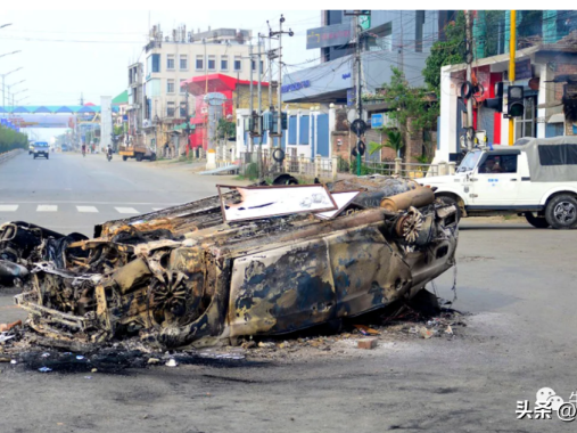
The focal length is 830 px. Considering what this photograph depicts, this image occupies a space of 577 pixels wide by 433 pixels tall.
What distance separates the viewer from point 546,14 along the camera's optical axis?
33.0 m

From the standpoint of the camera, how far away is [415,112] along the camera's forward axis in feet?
124

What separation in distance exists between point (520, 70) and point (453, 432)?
26.0 m

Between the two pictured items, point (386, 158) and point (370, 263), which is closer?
point (370, 263)

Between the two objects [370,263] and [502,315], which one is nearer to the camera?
[370,263]

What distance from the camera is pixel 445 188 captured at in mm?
17878

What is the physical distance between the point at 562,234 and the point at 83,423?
549 inches

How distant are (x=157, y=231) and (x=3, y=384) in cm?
230

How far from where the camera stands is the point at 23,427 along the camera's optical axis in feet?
16.2

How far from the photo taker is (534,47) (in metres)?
26.3

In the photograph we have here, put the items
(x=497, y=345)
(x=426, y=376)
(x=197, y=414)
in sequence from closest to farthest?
(x=197, y=414)
(x=426, y=376)
(x=497, y=345)

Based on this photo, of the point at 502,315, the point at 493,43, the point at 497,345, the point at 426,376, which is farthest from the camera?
the point at 493,43

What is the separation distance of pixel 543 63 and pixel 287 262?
22.1 metres

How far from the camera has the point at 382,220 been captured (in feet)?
25.6

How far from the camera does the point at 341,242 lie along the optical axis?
7359mm

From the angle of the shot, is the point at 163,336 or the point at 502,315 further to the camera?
the point at 502,315

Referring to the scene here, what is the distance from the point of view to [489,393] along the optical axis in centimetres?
588

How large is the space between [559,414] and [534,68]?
24.4 metres

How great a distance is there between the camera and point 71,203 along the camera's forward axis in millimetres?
24550

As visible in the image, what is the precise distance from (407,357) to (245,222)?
190 centimetres

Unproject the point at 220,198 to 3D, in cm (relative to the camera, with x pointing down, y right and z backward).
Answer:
(-17, -68, -823)

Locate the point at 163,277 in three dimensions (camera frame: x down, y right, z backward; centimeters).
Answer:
(49, -102, -674)

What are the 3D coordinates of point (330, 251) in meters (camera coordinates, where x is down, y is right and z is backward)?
(0.30, 0.37, -7.26)
